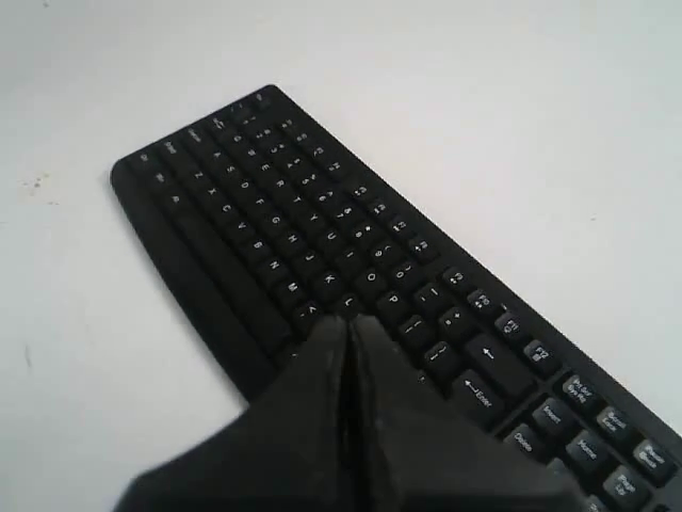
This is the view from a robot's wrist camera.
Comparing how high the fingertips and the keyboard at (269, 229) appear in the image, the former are lower.
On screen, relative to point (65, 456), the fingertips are higher.
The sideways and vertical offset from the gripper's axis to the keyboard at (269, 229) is 4.2 cm to the left and 3.4 cm down.
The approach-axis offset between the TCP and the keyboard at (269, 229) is 19.9 cm.
